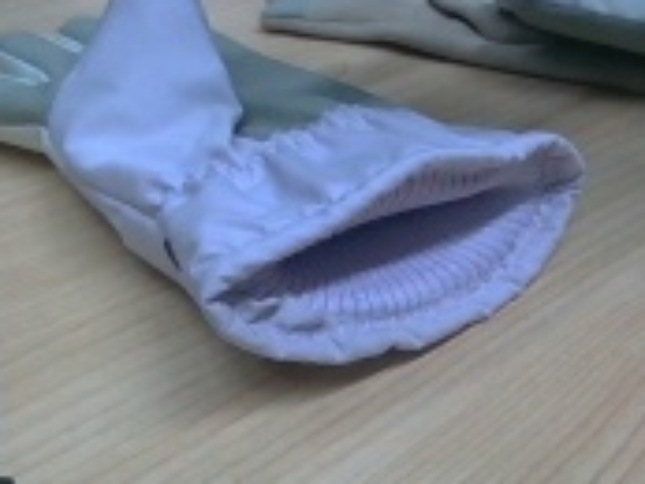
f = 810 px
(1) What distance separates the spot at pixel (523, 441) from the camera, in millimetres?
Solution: 173 millimetres
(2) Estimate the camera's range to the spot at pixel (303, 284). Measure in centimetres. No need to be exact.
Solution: 19 centimetres
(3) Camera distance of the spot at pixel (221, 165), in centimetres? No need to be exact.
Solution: 21 centimetres
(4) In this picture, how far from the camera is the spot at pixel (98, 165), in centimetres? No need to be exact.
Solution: 23 centimetres
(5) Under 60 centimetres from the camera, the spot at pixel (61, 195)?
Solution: Yes
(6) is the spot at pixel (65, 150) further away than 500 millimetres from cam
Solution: No
